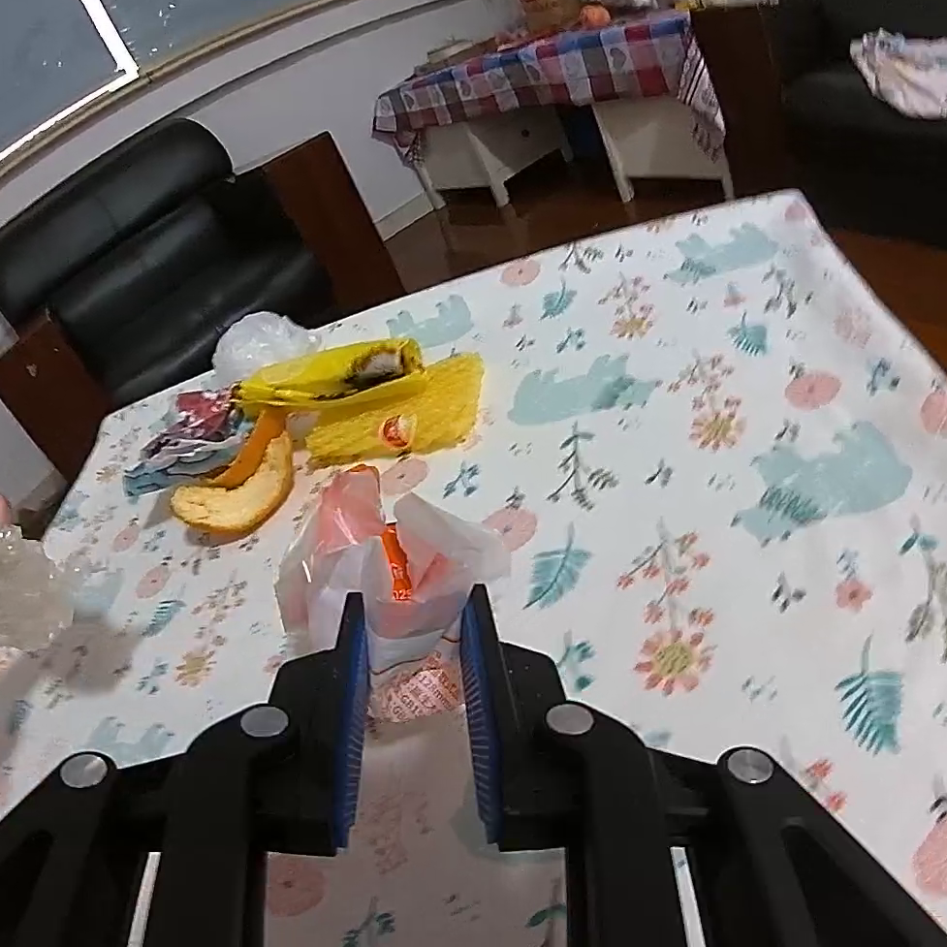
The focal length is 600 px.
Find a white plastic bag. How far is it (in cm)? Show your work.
Location: (257, 341)
Opposite edges: (213, 361), (299, 325)
Span in pixels = sqrt((299 - 213)^2 + (361 - 325)^2) = 93 px
True span: about 5.3 cm
Depth = focal length * true span / span in pixels = 600 * 5.3 / 93 = 34.2 cm
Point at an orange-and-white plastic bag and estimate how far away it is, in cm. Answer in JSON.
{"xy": [413, 569], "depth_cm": 13.4}
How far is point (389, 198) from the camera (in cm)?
216.1
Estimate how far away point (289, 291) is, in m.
1.239
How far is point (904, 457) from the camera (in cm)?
14.5
